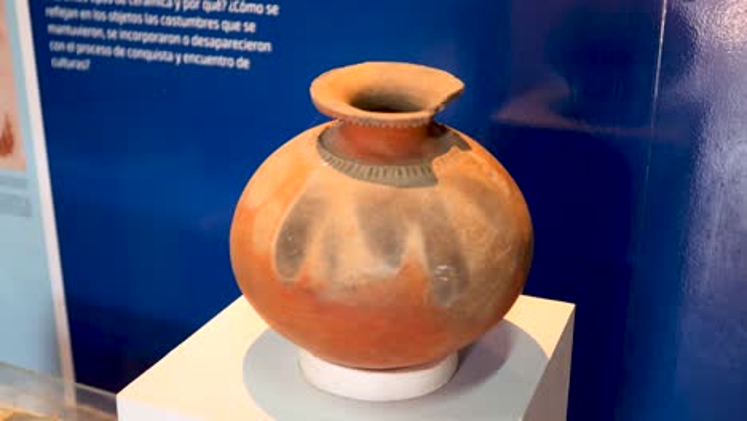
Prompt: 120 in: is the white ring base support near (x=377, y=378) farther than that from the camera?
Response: No.

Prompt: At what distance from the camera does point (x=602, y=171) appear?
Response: 167.9 cm.

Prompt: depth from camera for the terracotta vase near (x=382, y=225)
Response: 125.2 cm.

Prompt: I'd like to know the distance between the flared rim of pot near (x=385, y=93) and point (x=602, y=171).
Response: 41.8 cm.

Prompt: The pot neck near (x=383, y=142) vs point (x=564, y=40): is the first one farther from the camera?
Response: No.

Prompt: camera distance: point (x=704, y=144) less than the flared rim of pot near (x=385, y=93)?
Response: No.

